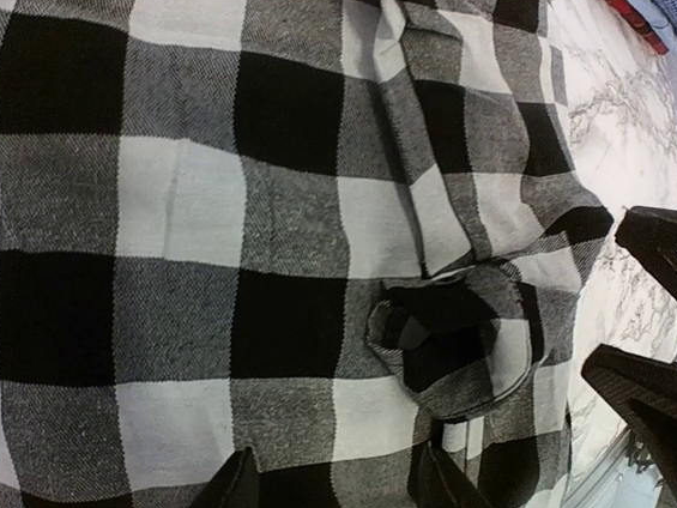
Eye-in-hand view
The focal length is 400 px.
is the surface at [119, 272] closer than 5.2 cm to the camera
no
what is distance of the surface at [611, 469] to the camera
32.9 cm
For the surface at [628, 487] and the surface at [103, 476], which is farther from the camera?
the surface at [628, 487]
